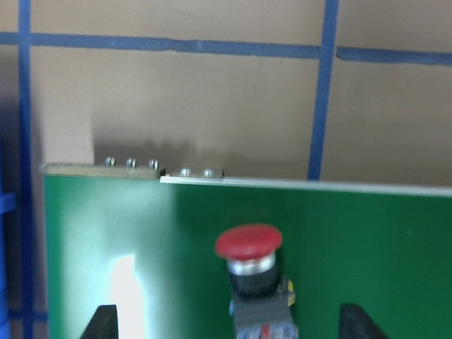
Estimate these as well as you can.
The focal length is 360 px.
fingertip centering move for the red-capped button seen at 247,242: right: 1.5 centimetres, up: 1.1 centimetres
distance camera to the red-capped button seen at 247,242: 23.1 centimetres
